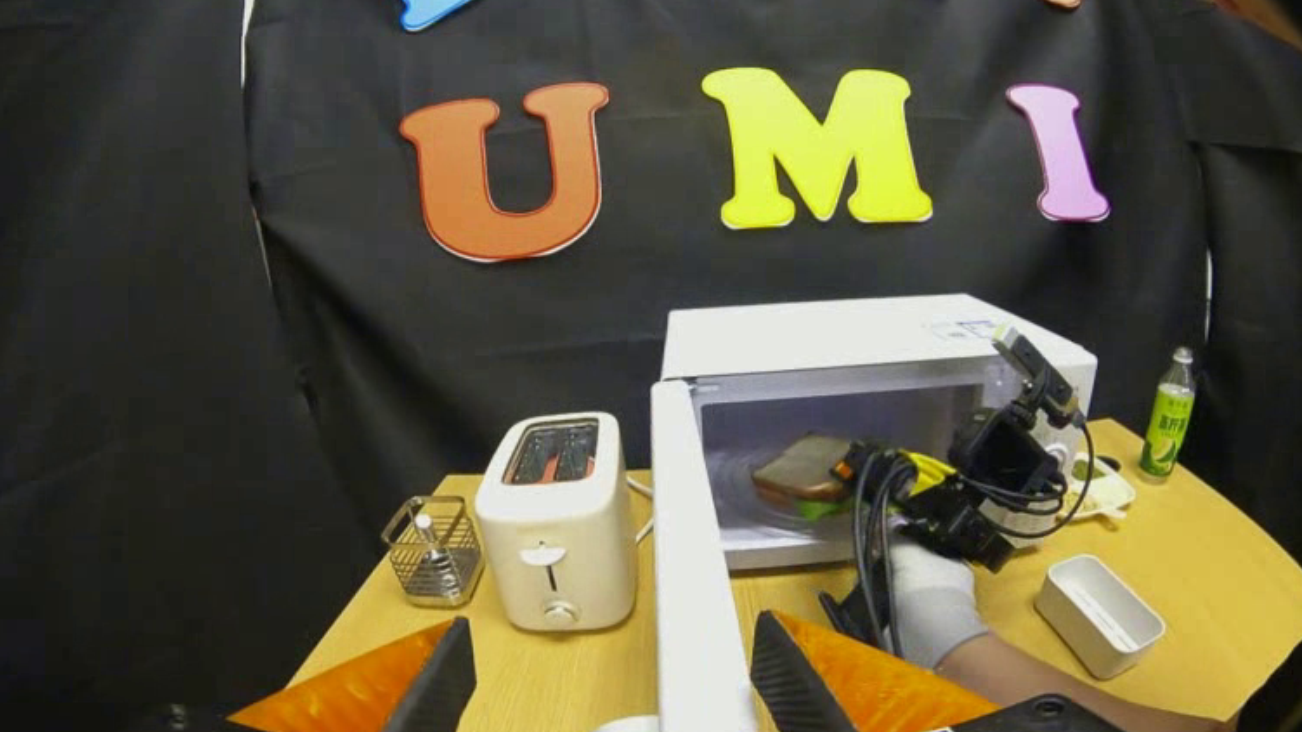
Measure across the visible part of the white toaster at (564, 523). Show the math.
Actual span ≈ 12.2 cm
Opposite edges: (480, 535), (630, 514)
Span in pixels = √((630 − 480)² + (535 − 514)²) = 151 px
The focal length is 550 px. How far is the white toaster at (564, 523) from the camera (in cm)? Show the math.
Distance from the camera = focal length × actual span / span in pixels = 550 × 12.2 / 151 = 44.4 cm
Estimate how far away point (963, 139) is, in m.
0.683
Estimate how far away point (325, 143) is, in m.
0.667
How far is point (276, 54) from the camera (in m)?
0.604
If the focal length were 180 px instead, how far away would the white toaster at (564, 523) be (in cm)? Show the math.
Distance from the camera = focal length × actual span / span in pixels = 180 × 12.2 / 151 = 14.5 cm
